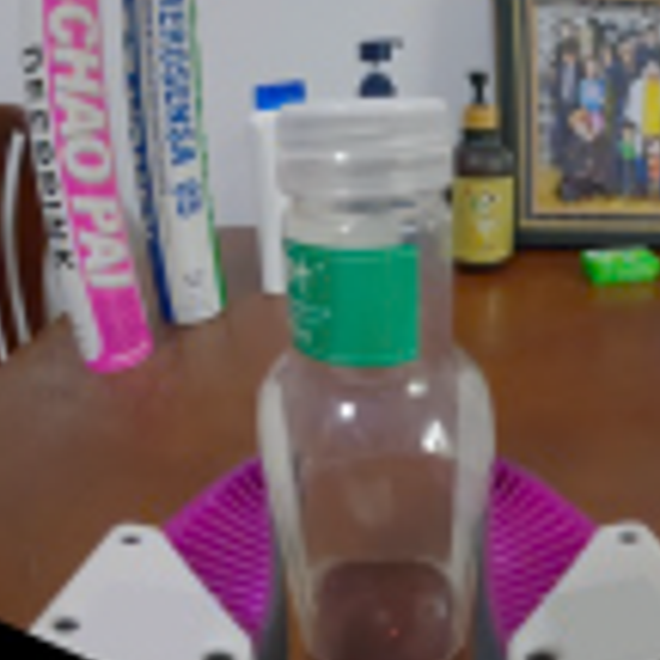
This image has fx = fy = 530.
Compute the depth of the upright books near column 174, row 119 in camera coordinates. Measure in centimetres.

39.0 cm.

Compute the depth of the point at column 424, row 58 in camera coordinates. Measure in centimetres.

57.5 cm.

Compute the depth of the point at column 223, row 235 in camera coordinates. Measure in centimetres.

69.0 cm.

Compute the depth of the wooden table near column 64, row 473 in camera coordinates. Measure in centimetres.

29.7 cm.

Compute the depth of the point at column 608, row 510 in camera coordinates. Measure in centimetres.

24.4 cm.

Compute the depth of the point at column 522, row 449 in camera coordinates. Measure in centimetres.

29.9 cm.

